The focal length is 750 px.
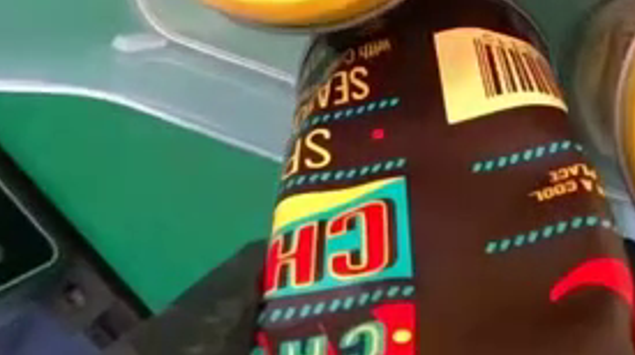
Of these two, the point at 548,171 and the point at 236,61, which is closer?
the point at 548,171

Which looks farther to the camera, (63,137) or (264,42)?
(63,137)

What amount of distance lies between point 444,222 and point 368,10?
0.03 meters

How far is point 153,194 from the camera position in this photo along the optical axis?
0.24m

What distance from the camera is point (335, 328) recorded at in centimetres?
8.0

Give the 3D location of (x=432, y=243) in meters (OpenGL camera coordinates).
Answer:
(0.013, -0.007, -0.083)

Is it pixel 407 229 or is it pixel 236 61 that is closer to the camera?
pixel 407 229

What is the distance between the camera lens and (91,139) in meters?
0.24

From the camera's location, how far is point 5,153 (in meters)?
0.25

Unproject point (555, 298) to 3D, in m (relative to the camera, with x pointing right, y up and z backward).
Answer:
(0.024, -0.012, -0.074)

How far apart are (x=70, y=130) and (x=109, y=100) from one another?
1.8 centimetres

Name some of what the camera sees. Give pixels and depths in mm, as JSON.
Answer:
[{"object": "dark-labelled jar", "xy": [442, 243], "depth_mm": 83}]

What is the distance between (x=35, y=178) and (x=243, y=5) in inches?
6.82

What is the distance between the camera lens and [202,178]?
0.774 ft

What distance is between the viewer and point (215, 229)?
0.24 meters

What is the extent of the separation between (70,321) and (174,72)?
8.9cm

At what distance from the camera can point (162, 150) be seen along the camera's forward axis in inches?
9.37

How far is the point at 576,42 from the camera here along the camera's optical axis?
0.18 metres
